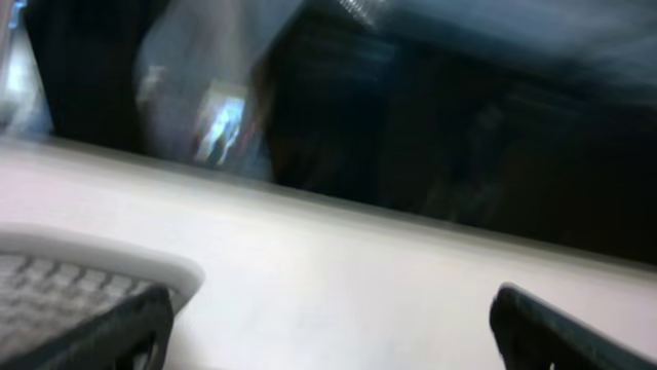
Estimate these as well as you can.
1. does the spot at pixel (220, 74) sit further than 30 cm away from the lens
yes
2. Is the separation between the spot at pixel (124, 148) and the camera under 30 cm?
no
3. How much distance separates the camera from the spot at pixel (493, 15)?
about 69.4 cm
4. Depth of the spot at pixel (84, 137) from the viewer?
about 62.3 cm
